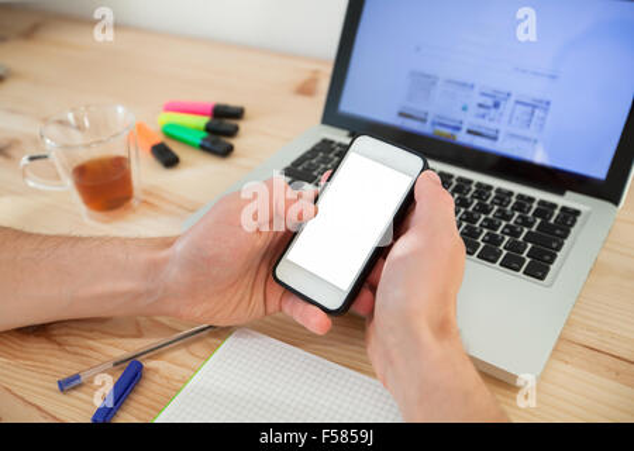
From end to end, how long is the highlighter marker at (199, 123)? Roughly 84 mm
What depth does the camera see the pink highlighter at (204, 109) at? Roughly 831 mm
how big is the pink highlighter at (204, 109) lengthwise Roughly 87 mm
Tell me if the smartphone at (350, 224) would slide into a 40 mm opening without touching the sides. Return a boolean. False
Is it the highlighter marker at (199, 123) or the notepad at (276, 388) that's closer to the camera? The notepad
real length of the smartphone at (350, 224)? Roughly 135 mm
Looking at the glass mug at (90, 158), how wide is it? Roughly 107 mm
